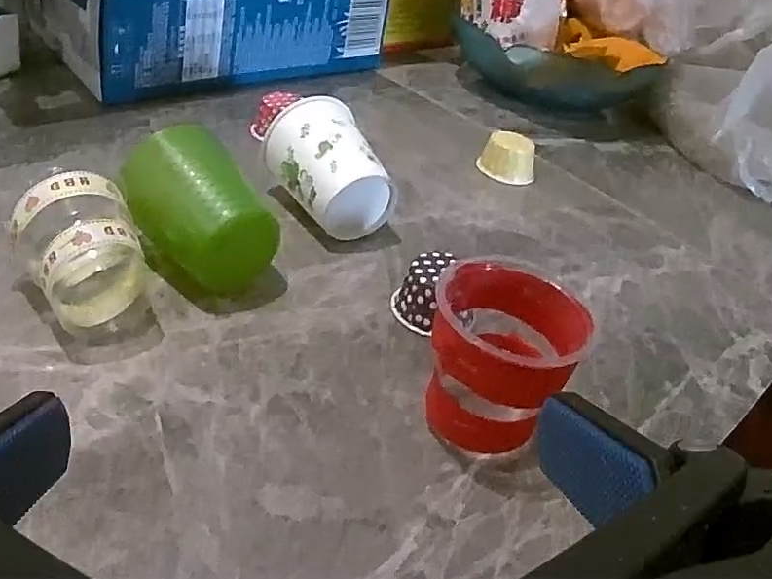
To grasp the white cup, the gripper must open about 5.6 centimeters.
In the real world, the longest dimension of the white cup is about 9.6 centimeters.
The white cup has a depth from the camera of 44.0 centimeters.
